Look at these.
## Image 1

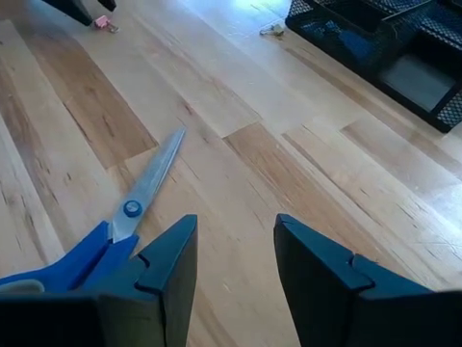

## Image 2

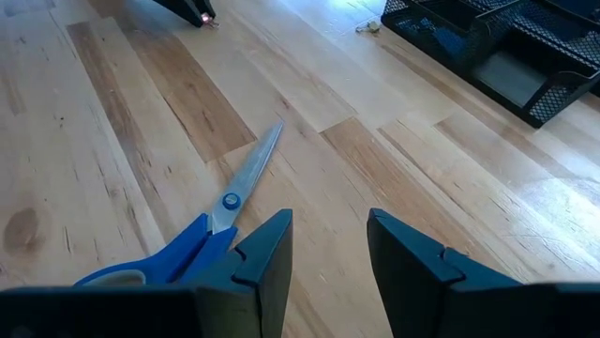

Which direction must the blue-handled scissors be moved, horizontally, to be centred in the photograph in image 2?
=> Right
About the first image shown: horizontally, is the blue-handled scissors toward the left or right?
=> Left
